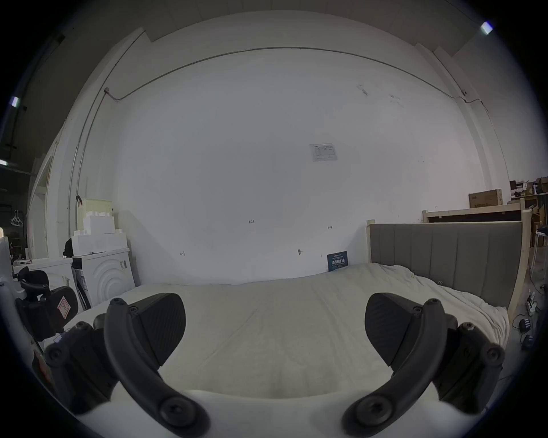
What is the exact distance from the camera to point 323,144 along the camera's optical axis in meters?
1.276

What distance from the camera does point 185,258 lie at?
123.2 cm

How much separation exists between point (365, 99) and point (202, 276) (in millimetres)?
2451

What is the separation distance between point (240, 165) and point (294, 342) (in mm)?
1240

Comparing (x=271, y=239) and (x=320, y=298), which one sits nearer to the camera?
(x=320, y=298)

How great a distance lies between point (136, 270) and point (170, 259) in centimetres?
52.6

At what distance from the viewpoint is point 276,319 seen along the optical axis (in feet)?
2.003

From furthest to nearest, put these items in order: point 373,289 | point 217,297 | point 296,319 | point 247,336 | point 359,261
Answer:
point 359,261
point 217,297
point 373,289
point 296,319
point 247,336

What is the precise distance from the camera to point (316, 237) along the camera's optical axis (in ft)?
4.090

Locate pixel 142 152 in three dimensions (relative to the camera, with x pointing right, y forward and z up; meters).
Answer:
(-1.422, 1.271, 0.723)

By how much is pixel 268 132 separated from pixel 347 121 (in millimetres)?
783

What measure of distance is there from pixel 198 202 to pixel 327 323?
1.236 meters

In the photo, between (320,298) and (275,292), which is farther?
(275,292)

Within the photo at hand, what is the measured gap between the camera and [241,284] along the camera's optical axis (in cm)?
114.3

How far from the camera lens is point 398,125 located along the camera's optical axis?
1292 millimetres

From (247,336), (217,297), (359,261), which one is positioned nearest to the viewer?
(247,336)

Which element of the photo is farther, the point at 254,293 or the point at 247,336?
the point at 254,293

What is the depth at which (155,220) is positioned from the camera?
4.089 feet

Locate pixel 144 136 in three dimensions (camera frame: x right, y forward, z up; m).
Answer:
(-1.450, 1.279, 0.931)

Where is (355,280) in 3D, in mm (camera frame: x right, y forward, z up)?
(488, 845, -364)

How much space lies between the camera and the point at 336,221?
125.3 cm

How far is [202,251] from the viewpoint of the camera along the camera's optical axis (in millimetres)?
1236

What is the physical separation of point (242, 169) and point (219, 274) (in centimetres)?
87.5
